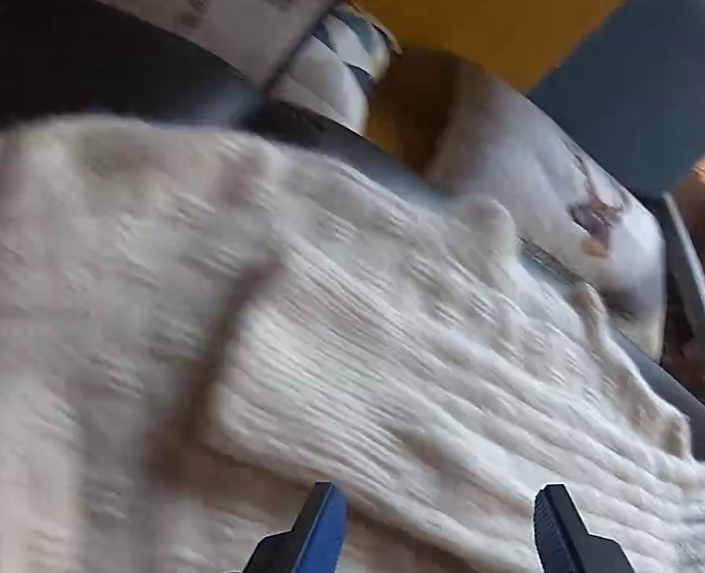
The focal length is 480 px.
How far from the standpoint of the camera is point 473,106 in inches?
24.53

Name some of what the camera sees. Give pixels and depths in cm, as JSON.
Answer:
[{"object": "cream knit sweater", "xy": [50, 326], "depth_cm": 12.1}]

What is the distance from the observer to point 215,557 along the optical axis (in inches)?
4.45

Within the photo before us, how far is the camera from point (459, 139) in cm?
60.1

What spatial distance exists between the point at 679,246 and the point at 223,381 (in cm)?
87.7

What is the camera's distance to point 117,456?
0.115m

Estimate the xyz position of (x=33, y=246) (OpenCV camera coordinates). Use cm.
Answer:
(-10.1, -1.7, 12.8)

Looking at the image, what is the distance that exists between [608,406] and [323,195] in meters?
0.211

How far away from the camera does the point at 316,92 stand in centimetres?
47.4

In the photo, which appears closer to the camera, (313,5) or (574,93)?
(313,5)

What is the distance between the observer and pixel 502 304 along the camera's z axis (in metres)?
0.238

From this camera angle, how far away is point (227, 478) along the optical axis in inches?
5.07

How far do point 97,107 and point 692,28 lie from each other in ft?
2.822

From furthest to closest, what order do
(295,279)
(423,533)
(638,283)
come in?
(638,283) > (295,279) > (423,533)

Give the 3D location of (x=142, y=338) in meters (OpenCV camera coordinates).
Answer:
(-0.064, 0.013, 0.137)

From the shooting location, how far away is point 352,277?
0.632 ft

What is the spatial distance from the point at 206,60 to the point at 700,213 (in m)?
1.341

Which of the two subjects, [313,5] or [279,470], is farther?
[313,5]
